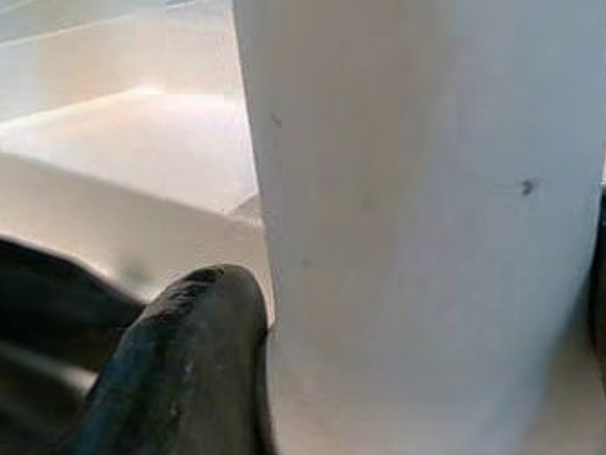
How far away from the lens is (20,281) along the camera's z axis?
0.155m

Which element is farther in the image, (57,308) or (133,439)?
(57,308)

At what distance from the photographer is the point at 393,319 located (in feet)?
0.241

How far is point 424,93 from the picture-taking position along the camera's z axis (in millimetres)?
63

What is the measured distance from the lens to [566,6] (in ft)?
0.206

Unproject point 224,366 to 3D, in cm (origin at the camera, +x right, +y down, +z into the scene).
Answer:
(-0.8, 1.4, 7.8)

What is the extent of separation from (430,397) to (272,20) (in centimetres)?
4.2

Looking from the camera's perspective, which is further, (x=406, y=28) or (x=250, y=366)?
(x=250, y=366)

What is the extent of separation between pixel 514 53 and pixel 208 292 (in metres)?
0.045

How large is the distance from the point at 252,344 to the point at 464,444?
26 millimetres

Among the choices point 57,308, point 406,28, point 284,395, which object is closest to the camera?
point 406,28

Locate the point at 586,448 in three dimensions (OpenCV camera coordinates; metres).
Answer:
(0.033, 0.026, 0.086)

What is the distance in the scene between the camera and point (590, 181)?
7.3 centimetres

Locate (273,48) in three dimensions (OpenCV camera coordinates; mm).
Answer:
(-3, -17, 68)

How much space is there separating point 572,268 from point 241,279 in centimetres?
4.0

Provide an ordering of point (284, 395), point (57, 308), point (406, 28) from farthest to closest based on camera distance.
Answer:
1. point (57, 308)
2. point (284, 395)
3. point (406, 28)

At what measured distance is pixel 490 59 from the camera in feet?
0.204

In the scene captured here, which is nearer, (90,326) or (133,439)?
(133,439)

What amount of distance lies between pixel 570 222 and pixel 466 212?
0.043 feet

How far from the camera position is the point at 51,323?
157 millimetres

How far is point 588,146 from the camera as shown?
70 mm

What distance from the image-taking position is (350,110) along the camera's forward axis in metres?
0.065
